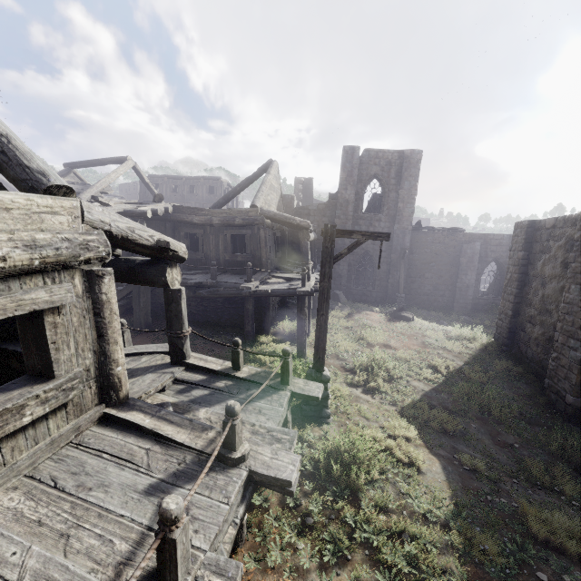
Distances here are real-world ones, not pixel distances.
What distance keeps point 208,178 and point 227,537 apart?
3558cm

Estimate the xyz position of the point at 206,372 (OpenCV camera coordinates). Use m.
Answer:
(-1.83, 1.79, 6.32)

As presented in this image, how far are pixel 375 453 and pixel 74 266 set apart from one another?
19.6 ft

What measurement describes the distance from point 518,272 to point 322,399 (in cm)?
1141

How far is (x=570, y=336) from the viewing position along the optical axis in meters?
9.10

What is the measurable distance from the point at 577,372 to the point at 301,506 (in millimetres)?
9305

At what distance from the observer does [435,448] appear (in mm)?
6934

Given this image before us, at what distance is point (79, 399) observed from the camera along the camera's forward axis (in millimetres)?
3932

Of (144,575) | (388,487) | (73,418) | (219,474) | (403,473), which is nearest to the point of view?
(144,575)

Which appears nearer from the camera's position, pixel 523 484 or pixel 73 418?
pixel 73 418

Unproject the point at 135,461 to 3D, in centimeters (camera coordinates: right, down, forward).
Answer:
(-192, 212, 361)

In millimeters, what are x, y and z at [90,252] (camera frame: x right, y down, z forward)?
(-2558, -482, 3713)

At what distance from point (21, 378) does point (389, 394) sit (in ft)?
30.8

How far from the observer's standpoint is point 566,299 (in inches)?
373

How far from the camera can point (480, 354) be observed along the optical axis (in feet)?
41.5

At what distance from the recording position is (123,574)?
2473 millimetres

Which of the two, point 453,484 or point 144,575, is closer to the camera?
point 144,575

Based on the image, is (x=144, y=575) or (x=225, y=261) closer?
(x=144, y=575)

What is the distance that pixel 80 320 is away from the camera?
3.79 meters

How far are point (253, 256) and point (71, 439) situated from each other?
35.4 feet

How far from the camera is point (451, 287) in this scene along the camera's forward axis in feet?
77.0

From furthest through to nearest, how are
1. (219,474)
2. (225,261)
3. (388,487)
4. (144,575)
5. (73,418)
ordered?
1. (225,261)
2. (388,487)
3. (73,418)
4. (219,474)
5. (144,575)

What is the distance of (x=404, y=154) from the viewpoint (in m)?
22.3
